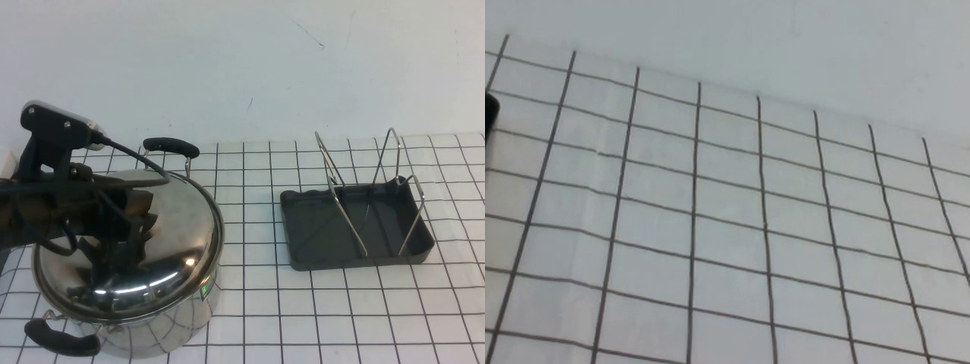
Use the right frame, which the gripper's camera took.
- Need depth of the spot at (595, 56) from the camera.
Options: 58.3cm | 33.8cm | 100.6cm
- 58.3cm
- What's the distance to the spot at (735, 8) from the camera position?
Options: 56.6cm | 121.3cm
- 56.6cm
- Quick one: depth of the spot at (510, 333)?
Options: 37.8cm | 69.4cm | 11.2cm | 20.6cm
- 37.8cm
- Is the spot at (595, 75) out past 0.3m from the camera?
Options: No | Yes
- Yes
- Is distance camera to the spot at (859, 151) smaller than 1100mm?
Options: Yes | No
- Yes
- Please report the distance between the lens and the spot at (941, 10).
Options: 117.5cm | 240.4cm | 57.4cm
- 57.4cm
